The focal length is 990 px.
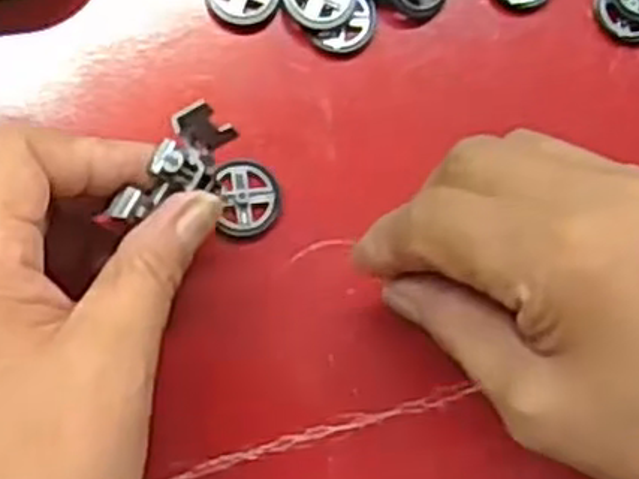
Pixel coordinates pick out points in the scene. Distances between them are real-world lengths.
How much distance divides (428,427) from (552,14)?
164mm

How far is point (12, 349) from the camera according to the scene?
10.18 inches

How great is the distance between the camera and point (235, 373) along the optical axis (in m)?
0.357

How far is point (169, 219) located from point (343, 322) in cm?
8.5

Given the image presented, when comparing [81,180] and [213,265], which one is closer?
[81,180]

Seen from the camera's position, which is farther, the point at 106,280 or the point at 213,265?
the point at 213,265

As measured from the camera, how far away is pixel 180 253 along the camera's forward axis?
0.300 meters

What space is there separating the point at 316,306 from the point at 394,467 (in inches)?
2.51

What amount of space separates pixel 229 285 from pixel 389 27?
11.5 cm

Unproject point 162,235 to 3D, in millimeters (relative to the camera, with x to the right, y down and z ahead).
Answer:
(-47, -1, 298)

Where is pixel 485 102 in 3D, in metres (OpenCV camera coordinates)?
(0.063, -0.052, 0.372)

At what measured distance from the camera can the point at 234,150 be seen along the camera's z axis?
35.9 cm

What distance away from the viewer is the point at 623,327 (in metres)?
0.245

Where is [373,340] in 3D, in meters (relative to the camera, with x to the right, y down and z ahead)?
(0.020, 0.036, 0.356)

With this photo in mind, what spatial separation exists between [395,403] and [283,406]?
4.0 cm

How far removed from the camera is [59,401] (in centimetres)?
25.8

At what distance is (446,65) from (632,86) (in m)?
0.073

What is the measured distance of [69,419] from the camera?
0.847ft

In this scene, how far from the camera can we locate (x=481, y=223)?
263mm

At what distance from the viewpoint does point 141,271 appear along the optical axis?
0.290 metres
